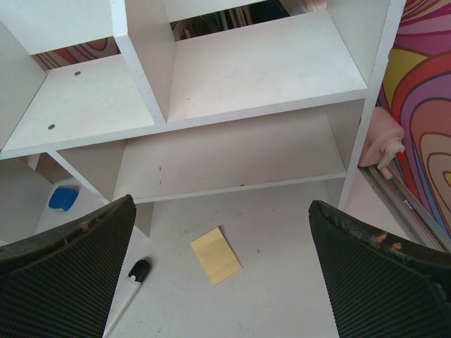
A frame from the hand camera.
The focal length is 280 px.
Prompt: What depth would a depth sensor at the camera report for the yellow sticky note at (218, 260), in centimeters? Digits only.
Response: 43

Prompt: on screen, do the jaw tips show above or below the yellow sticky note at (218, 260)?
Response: above

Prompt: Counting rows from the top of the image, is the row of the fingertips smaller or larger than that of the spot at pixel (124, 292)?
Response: smaller

